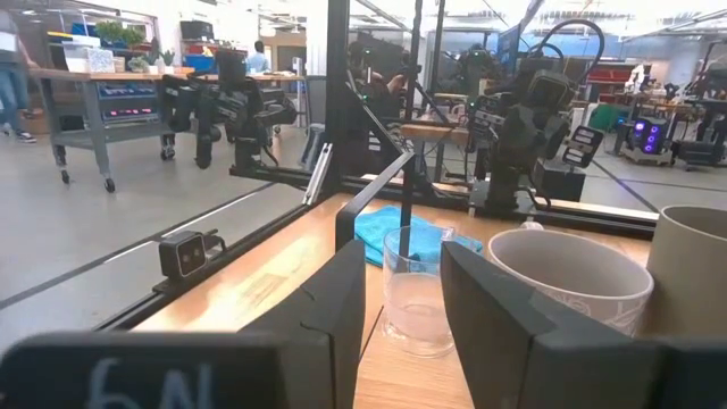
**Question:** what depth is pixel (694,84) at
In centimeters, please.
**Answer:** 411.4 centimeters.

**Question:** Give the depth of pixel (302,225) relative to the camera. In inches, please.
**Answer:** 25.7 inches.

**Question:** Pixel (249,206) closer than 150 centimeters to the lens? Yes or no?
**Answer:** No.

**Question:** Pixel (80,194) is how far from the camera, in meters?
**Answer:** 2.993 meters.

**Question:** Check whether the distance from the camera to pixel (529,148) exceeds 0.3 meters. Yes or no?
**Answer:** Yes.

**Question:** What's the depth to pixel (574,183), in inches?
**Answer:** 83.7 inches.

